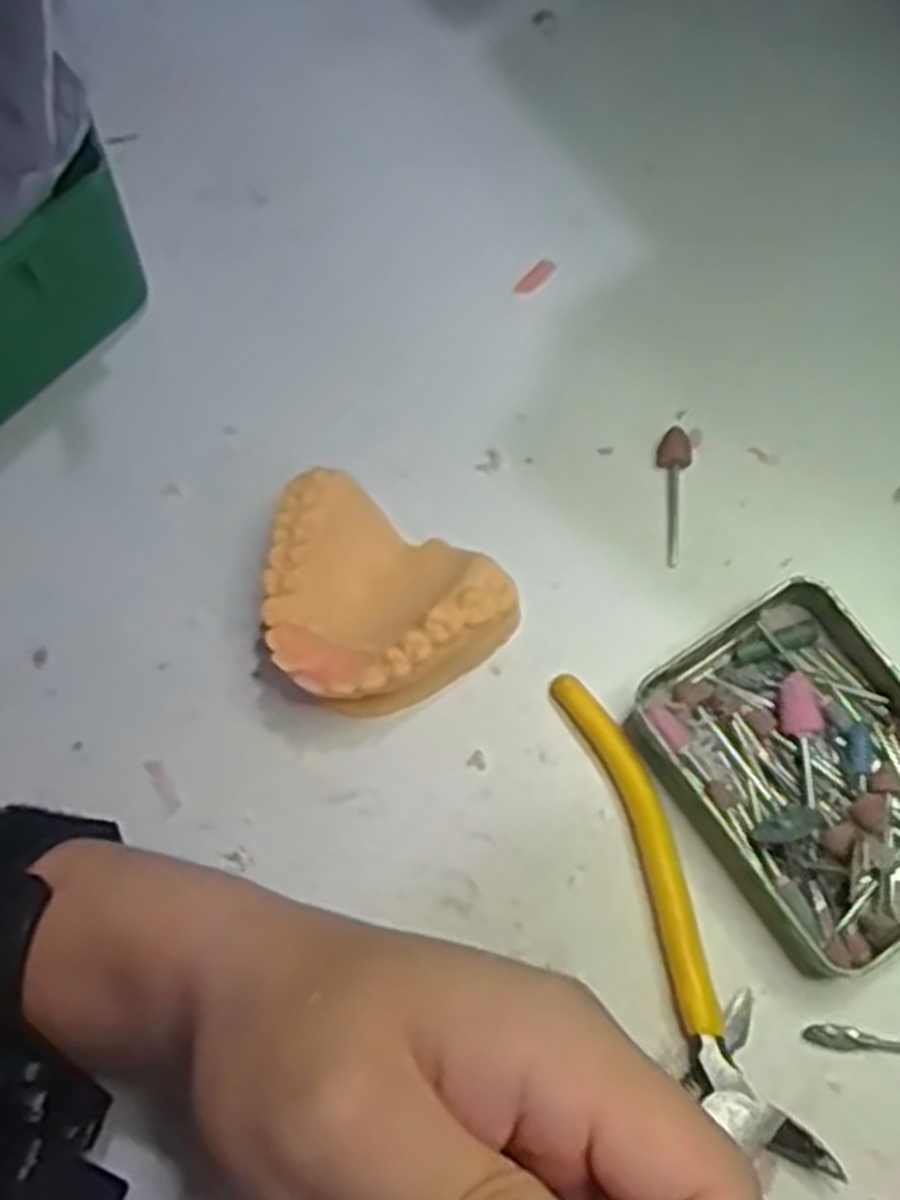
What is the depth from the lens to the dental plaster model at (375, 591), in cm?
31.3
